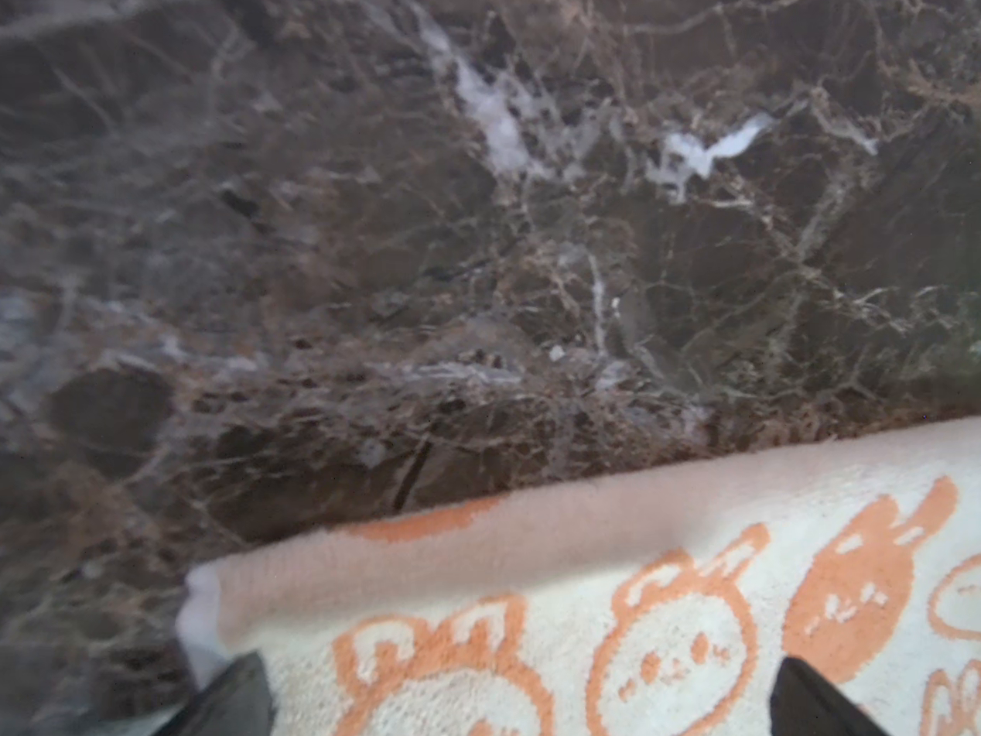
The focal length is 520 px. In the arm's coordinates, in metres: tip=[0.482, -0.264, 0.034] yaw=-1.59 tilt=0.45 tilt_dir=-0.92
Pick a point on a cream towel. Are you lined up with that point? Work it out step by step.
Cream towel: at (521, 656)
Spot straight below the gripper: (481, 635)
Error right in the picture ≈ 0.009 m
Error up in the picture ≈ -0.007 m
Picture right, in the arm's axes = (cos(yaw), sin(yaw)) = (cos(-1.59), sin(-1.59)) = (-0.019, -1.000)
Picture up, in the arm's axes = (-sin(yaw), cos(yaw)) = (1.000, -0.019)
Move = error right * picture right + error up * picture up = 0.009 * (-0.019, -1.000) + (-0.007) * (1.000, -0.019) = (-0.007, -0.009) m
Goal = tip + move = (0.482, -0.264) + (-0.007, -0.009) = (0.475, -0.273) m
Distance to move = sqrt((-0.007)^2 + (-0.009)^2) = 0.011 m
Lined up (within 0.02 m)? 0.011 < 0.02, so yes
